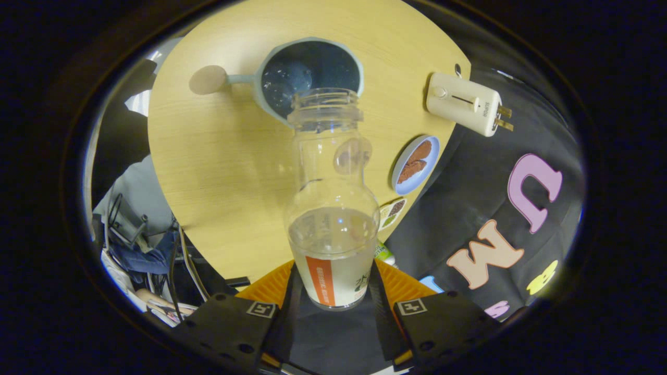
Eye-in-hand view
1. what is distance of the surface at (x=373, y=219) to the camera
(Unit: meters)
0.097 m
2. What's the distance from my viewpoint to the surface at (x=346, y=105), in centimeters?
7.5 cm
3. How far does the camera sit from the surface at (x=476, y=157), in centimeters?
55.8 cm
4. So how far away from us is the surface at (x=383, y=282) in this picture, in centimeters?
9.9 cm
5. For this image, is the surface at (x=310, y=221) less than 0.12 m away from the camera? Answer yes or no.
Yes
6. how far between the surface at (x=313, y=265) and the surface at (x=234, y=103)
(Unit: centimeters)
21.4 cm
